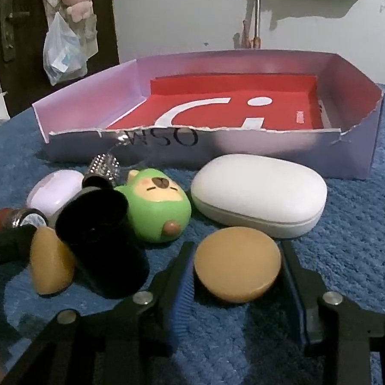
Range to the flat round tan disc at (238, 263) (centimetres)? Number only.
10.9
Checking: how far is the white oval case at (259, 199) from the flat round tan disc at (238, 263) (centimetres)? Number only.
4.0
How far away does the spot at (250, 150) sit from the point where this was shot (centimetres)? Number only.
17.6
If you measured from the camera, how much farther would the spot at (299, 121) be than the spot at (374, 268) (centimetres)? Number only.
14.8
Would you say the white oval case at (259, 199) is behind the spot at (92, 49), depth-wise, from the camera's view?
No.
